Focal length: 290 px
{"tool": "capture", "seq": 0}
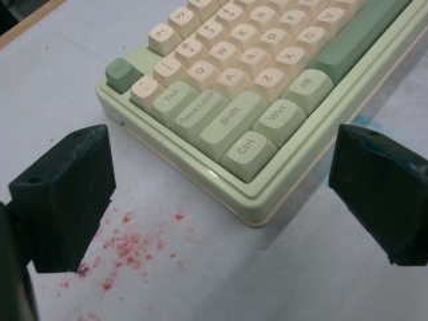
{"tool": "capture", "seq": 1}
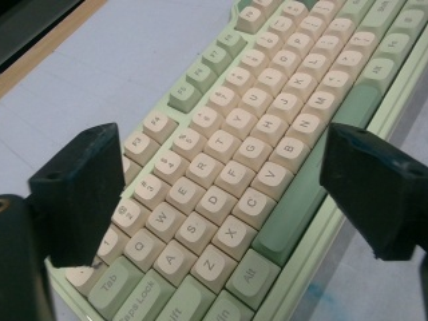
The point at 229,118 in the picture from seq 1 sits eighteen centimetres from the camera.
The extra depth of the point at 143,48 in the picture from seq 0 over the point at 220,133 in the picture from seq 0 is six centimetres.
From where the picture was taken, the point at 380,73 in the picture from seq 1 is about seventeen centimetres away.
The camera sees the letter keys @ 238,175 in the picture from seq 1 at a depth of sixteen centimetres.
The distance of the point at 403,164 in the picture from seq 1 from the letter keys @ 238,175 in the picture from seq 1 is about nine centimetres.
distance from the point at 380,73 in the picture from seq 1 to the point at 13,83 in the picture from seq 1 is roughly forty centimetres
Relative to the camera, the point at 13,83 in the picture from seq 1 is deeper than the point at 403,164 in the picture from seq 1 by twenty-nine centimetres.
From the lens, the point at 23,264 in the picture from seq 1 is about five centimetres away.
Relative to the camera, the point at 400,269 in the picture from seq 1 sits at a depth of fourteen centimetres.
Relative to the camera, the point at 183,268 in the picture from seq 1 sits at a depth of fourteen centimetres.
